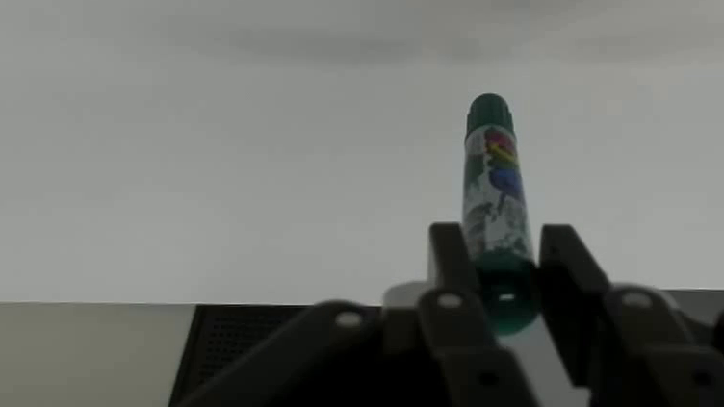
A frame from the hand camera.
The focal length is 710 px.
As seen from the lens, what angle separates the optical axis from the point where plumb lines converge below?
roughly 58°
